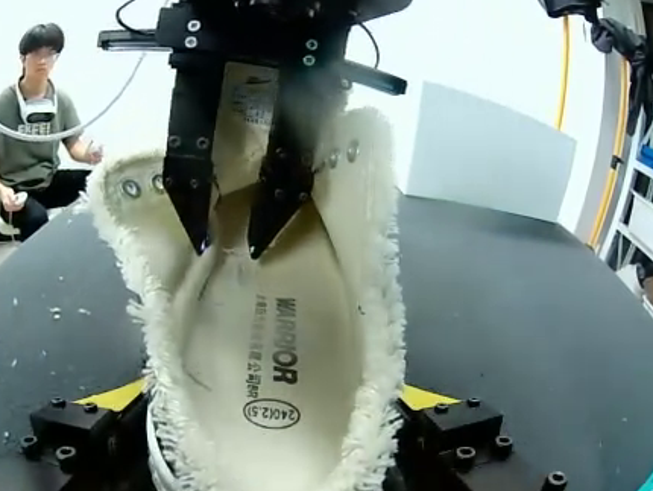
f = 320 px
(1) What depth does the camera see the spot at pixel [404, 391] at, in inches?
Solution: 3.7
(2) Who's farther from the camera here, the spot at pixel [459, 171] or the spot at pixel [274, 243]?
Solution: spot at pixel [459, 171]
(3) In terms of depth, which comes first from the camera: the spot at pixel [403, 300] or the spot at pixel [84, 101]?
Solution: spot at pixel [403, 300]
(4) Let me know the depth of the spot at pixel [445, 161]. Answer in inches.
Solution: 14.5
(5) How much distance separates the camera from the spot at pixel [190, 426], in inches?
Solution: 2.5
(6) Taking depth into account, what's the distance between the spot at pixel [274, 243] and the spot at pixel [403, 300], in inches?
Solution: 3.4
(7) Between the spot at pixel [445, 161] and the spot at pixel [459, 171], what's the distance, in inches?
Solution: 0.9
